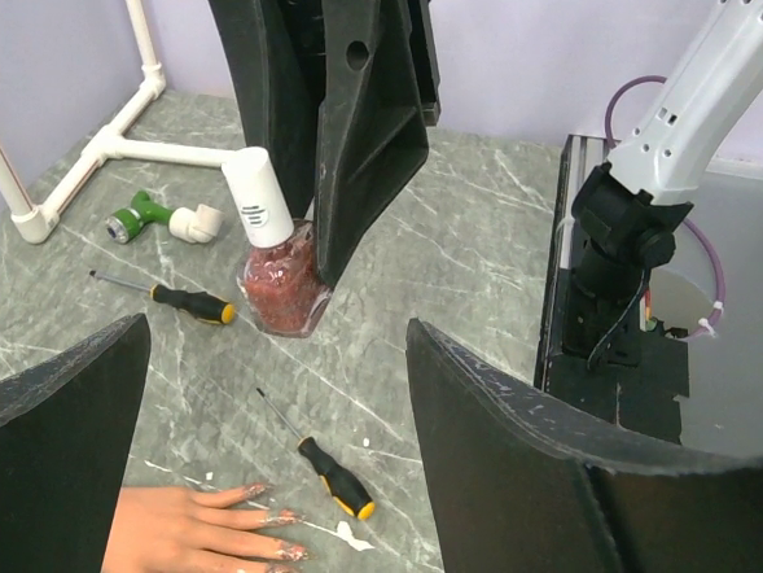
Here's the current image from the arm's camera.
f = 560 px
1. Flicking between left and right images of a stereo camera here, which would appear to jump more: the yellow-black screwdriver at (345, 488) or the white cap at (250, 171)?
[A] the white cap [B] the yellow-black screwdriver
A
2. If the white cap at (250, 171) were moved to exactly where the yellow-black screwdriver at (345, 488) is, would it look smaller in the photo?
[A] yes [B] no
A
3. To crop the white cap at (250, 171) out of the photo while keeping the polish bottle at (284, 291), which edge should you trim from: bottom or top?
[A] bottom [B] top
B
